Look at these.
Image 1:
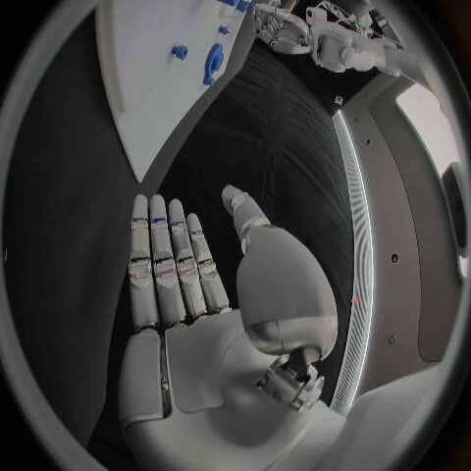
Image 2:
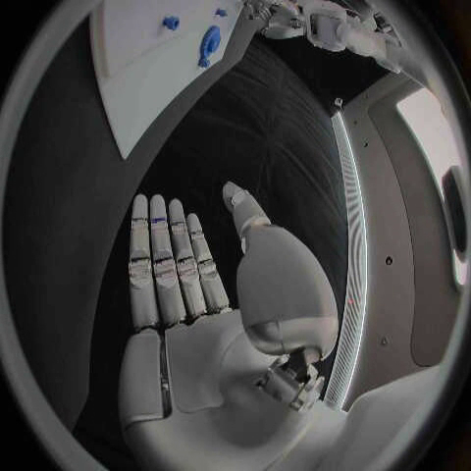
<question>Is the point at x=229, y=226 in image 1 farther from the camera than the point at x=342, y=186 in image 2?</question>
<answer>no</answer>
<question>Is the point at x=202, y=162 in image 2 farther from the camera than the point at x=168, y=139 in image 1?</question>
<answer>yes</answer>
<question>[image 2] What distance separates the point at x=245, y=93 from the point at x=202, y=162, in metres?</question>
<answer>0.897</answer>
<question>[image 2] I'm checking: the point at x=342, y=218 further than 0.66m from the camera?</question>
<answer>yes</answer>
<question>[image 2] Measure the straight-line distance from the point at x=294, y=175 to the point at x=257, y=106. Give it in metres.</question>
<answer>0.659</answer>
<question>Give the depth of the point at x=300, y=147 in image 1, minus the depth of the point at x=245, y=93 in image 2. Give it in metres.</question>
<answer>0.275</answer>
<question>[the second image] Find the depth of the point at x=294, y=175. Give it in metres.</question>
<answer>1.135</answer>
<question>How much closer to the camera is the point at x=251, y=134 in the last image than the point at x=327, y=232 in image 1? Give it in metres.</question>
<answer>0.259</answer>
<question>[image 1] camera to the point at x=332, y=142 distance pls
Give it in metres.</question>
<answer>1.956</answer>
